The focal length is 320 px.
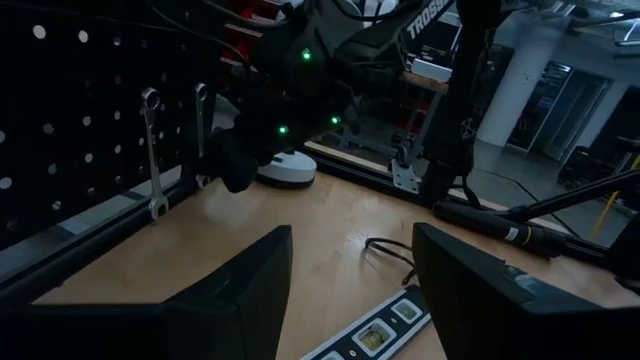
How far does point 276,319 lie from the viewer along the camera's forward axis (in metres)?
0.085

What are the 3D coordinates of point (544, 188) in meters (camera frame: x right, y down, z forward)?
(3.061, 0.075, 4.411)

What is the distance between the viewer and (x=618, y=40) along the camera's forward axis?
186.48 inches

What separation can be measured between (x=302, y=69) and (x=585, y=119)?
6.378 metres

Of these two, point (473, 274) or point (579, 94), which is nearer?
point (473, 274)

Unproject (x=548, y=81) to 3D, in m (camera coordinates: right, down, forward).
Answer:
(3.659, -1.642, 5.173)

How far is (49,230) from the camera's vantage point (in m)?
0.266

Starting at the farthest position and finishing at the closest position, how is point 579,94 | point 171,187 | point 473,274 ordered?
point 579,94 > point 171,187 > point 473,274

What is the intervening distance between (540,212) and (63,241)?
715 millimetres

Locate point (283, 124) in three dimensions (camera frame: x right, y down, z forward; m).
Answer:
(-0.043, -0.066, 0.363)

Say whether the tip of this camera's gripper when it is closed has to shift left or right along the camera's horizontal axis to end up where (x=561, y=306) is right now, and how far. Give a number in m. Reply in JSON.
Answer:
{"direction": "right", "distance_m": 0.032}

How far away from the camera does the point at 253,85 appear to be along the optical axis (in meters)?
0.355

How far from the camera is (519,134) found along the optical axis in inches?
215.99

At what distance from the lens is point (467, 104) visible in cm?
53.3

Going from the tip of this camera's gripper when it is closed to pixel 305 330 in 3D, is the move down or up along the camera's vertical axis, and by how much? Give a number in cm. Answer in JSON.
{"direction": "down", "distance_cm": 11.2}

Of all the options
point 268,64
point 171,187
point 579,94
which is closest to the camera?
point 268,64

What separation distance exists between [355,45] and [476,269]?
33.9 centimetres

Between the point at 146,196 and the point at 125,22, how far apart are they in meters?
0.175

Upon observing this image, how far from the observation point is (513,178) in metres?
4.381

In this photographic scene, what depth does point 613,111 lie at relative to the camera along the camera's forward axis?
192.50 inches

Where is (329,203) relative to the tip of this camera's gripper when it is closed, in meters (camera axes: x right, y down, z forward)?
(0.002, 0.015, 0.424)

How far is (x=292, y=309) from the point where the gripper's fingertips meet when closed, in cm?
22.1

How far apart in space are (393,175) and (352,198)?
15.2 cm

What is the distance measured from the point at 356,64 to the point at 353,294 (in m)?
0.244

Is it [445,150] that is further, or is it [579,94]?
[579,94]

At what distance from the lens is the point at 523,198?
370.5 centimetres

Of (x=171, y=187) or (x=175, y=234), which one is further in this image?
(x=171, y=187)
